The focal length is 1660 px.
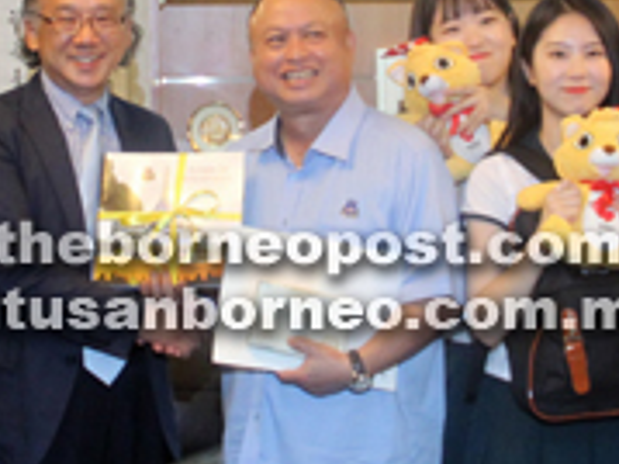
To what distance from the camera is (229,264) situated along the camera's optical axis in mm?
2401

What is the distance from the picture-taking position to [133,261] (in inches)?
96.3

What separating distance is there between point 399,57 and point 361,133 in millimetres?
417

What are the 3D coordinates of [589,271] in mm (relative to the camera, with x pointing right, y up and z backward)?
(413, -59, -2445)

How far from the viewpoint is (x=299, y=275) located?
243 cm

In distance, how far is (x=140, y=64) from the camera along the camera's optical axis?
5.07 metres

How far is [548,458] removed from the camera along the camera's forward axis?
8.08 feet

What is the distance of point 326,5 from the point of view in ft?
8.18

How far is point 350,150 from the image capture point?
250 centimetres

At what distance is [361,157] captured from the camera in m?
2.50

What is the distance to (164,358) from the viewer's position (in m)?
2.67

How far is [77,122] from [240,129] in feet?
8.50

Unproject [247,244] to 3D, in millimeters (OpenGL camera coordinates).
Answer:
(-90, -18, -2400)

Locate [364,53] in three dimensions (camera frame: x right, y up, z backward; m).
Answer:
(0.18, 0.56, -5.27)

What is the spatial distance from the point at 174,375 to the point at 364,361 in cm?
166

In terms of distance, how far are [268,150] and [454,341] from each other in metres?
0.48

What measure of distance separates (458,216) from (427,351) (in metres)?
0.22

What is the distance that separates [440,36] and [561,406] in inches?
30.5
